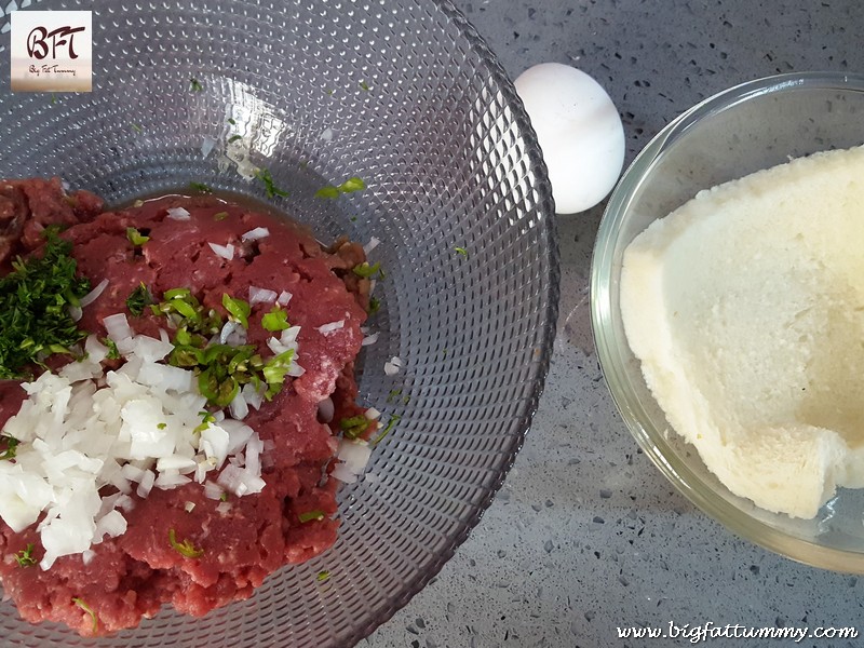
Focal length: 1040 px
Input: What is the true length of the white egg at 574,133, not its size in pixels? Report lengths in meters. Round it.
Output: 0.05 m
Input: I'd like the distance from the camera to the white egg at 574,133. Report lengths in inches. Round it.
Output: 15 in
